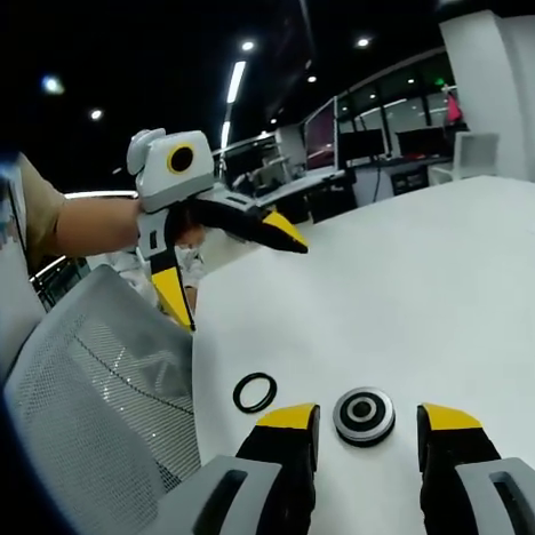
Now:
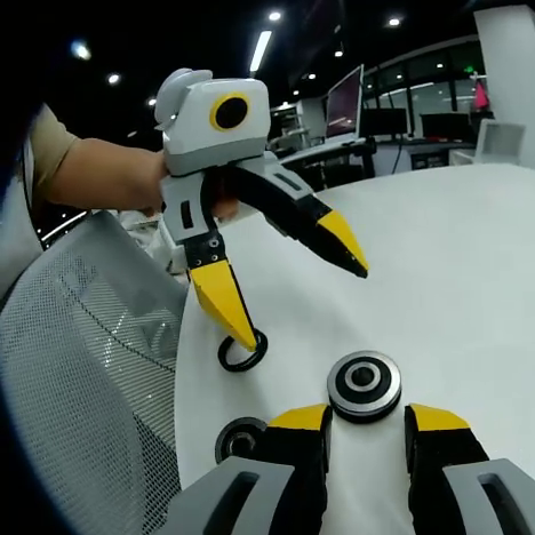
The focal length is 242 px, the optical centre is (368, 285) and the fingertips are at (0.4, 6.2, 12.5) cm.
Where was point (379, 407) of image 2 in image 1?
[377, 432]
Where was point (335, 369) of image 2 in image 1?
[338, 405]
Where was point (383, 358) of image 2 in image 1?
[377, 392]
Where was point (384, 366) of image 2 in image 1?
[379, 399]
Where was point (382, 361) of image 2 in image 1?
[376, 395]
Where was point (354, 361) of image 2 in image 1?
[354, 397]
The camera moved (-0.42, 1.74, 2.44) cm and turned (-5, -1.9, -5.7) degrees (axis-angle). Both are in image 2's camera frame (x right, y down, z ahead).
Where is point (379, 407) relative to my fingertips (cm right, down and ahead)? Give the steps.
Same point in image 1: (377, 432)
Lens distortion: too large to triangulate
Estimated depth ≈ 11.4 cm
Right of the camera ≈ 0.6 cm
Down from the camera ≈ 6.3 cm
From the fingertips = (right, down, depth) - fingertips = (0.6, 6.3, 11.4) - (0.4, 6.2, 12.5) = (0.2, 0.1, -1.1) cm
If I closed now, would that point be between the fingertips? yes
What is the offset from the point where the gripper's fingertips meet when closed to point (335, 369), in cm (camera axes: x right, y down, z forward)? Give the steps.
Same point in image 1: (338, 405)
Lens distortion: too large to triangulate
Estimated depth ≈ 13.5 cm
Right of the camera ≈ -1.9 cm
Down from the camera ≈ 4.9 cm
From the fingertips = (right, down, depth) - fingertips = (-1.9, 4.9, 13.5) - (0.4, 6.2, 12.5) = (-2.3, -1.3, 1.0) cm
If I closed now, would that point be between the fingertips? maybe
